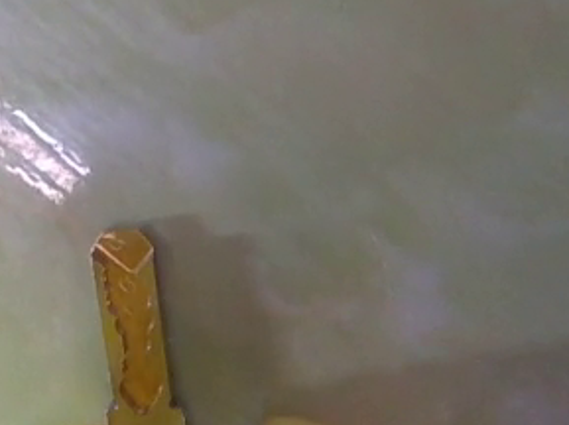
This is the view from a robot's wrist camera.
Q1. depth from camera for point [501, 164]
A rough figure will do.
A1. about 3 inches

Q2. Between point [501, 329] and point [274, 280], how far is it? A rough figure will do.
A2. about 1 inch

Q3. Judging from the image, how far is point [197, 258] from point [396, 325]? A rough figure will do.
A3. about 1 inch

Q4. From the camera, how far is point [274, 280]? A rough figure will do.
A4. about 3 inches

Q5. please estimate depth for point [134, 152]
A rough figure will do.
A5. about 3 inches

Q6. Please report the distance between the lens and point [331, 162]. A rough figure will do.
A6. about 3 inches

